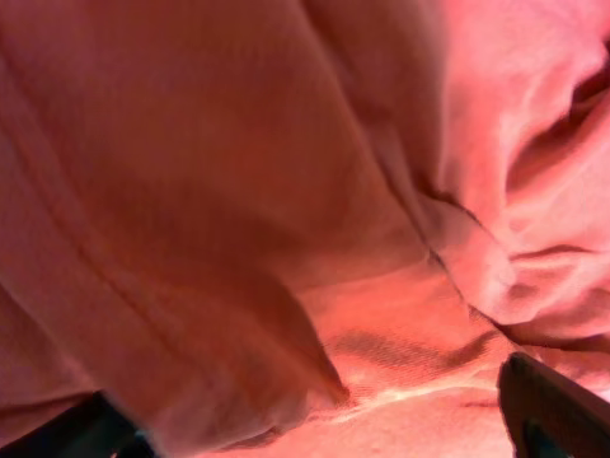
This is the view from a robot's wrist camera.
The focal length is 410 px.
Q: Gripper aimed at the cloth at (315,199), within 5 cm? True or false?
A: True.
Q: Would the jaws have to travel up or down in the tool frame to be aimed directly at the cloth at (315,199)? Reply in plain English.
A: To aim directly at the cloth at (315,199), the end effector must shift, in its own frame, up.
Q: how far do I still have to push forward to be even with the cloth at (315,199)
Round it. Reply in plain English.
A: In the pointing direction, the distance still to close between the jaws and the cloth at (315,199) is 0.03 m.
